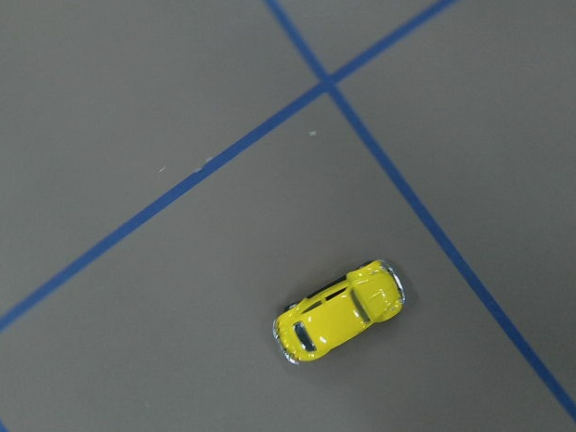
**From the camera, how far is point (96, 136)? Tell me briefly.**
Measured from the camera, point (96, 136) is 13.6 in away.

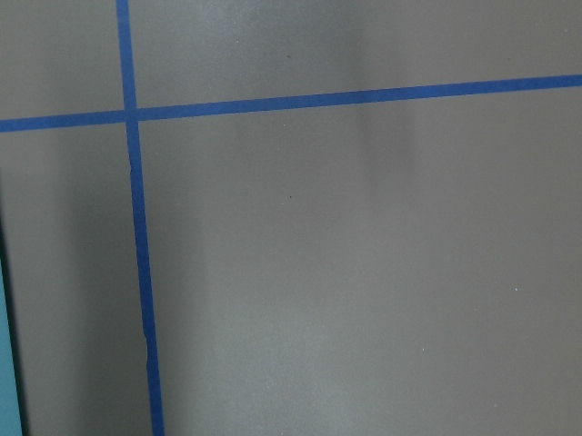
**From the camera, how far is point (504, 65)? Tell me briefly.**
Measured from the camera, point (504, 65) is 13.9 in away.

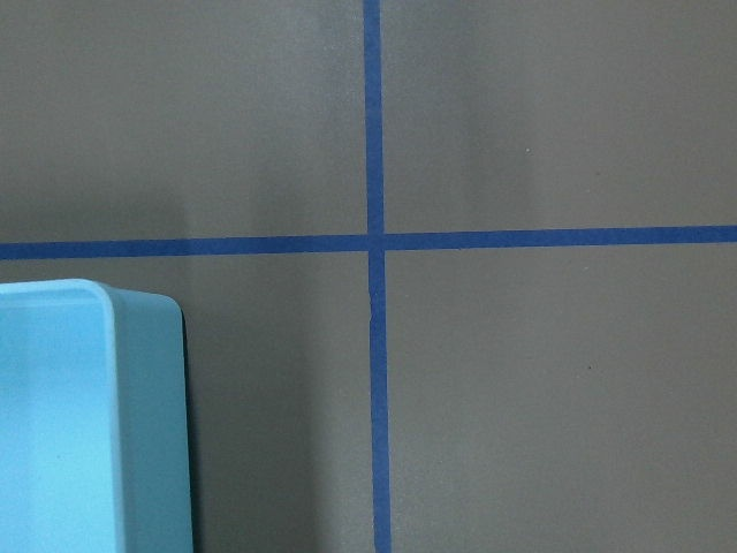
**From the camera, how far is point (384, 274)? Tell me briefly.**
Measured from the camera, point (384, 274) is 12.7 in away.

